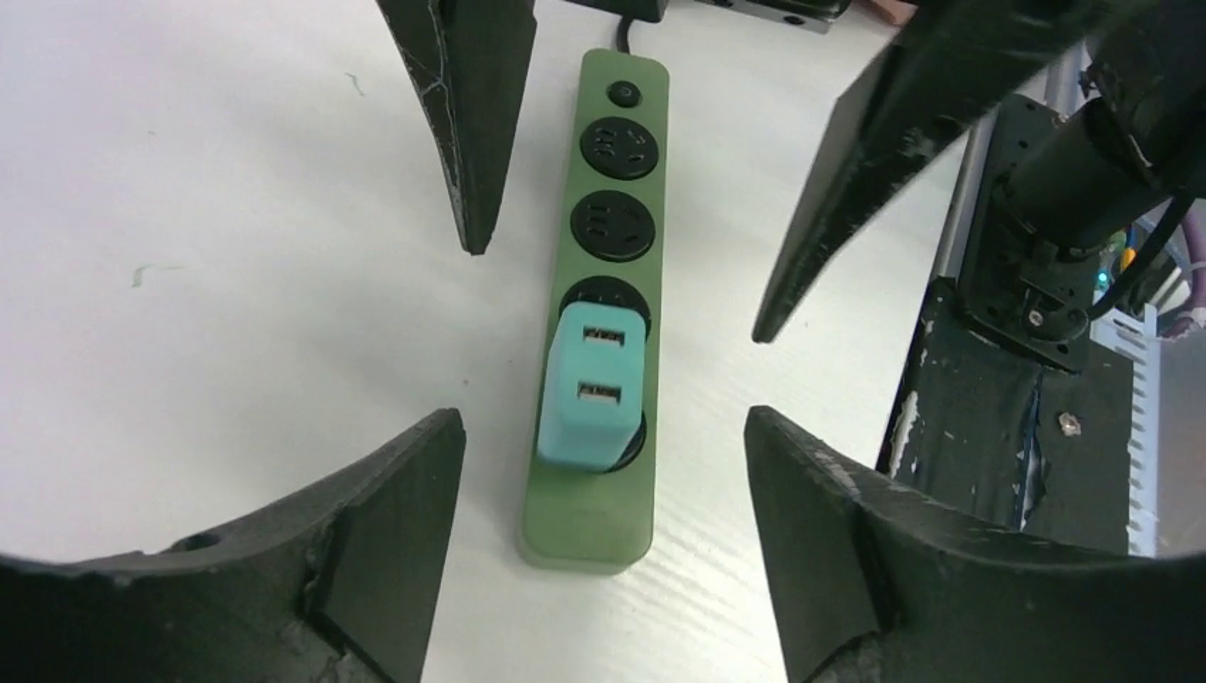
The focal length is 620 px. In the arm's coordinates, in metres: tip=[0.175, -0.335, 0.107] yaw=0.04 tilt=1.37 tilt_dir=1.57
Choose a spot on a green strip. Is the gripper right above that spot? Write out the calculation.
Green strip: at (615, 185)
Going straight down, the gripper lands at: (585, 462)
Error right in the image ≈ 0.016 m
Error up in the image ≈ 0.138 m
Image right, in the arm's axes = (cos(yaw), sin(yaw)) = (cos(0.04), sin(0.04)) = (0.999, 0.040)
Image up, in the arm's axes = (-sin(yaw), cos(yaw)) = (-0.040, 0.999)
Move = error right · image right + error up · image up = 0.016 · (0.999, 0.040) + 0.138 · (-0.040, 0.999) = (0.010, 0.139) m
Goal = tip + move = (0.175, -0.335) + (0.010, 0.139) = (0.185, -0.196) m
Distance to move = √(0.010² + 0.139²) = 0.139 m
Lined up (within 0.02 m)? 0.139 ≥ 0.02, so no
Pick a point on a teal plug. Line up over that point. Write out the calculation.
Teal plug: at (590, 386)
Going straight down, the gripper lands at: (585, 462)
Error right in the image ≈ -0.001 m
Error up in the image ≈ 0.019 m
Image right, in the arm's axes = (cos(yaw), sin(yaw)) = (cos(0.04), sin(0.04)) = (0.999, 0.040)
Image up, in the arm's axes = (-sin(yaw), cos(yaw)) = (-0.040, 0.999)
Move = error right · image right + error up · image up = -0.001 · (0.999, 0.040) + 0.019 · (-0.040, 0.999) = (-0.002, 0.019) m
Goal = tip + move = (0.175, -0.335) + (-0.002, 0.019) = (0.173, -0.316) m
Distance to move = √((-0.002)² + 0.019²) = 0.019 m
Lined up before the move (within 0.02 m)? 0.019 < 0.02, so yes
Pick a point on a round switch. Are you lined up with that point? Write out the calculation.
Round switch: at (622, 96)
Going straight down, the gripper lands at: (585, 462)
Error right in the image ≈ 0.019 m
Error up in the image ≈ 0.192 m
Image right, in the arm's axes = (cos(yaw), sin(yaw)) = (cos(0.04), sin(0.04)) = (0.999, 0.040)
Image up, in the arm's axes = (-sin(yaw), cos(yaw)) = (-0.040, 0.999)
Move = error right · image right + error up · image up = 0.019 · (0.999, 0.040) + 0.192 · (-0.040, 0.999) = (0.011, 0.193) m
Goal = tip + move = (0.175, -0.335) + (0.011, 0.193) = (0.186, -0.142) m
Distance to move = √(0.011² + 0.193²) = 0.193 m
Lined up (within 0.02 m)? 0.193 ≥ 0.02, so no
